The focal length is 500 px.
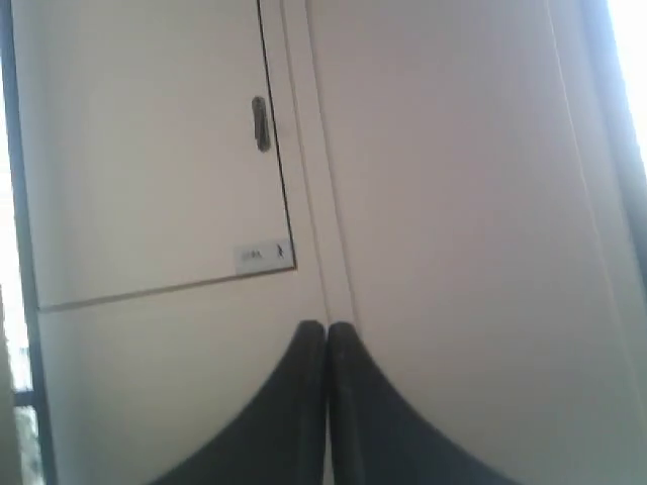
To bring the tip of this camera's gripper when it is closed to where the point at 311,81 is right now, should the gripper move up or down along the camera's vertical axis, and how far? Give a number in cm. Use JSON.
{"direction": "up", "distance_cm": 28.1}

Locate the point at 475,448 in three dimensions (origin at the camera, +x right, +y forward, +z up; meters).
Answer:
(0.256, 0.843, -0.384)

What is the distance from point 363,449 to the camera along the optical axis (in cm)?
6.5

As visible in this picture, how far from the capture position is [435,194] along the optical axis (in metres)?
0.881

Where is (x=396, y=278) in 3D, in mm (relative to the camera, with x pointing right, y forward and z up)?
(131, 885, -105)

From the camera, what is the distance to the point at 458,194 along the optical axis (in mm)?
879

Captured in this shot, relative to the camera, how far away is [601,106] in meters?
0.852

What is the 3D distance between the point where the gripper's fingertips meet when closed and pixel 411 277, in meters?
0.782

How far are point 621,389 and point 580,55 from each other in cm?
56.6

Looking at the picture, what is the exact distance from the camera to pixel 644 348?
83.3 centimetres

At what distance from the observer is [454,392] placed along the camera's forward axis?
86.1 cm

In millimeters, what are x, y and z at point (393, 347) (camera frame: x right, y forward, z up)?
(125, 879, -225)

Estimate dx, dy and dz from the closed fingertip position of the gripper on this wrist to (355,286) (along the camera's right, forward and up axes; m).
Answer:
(0.057, 0.769, -0.086)

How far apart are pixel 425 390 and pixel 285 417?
85.3 cm

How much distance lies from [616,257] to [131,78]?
91.6 centimetres

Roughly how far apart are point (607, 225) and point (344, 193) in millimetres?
450

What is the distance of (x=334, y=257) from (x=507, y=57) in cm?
45.7

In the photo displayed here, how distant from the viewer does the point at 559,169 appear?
871 millimetres

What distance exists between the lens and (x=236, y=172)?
915 mm

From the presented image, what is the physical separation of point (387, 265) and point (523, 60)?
16.60 inches

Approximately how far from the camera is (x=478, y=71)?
86.5cm

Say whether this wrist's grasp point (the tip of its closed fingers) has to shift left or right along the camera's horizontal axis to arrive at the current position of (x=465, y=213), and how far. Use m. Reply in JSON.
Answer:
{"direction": "right", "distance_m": 0.250}
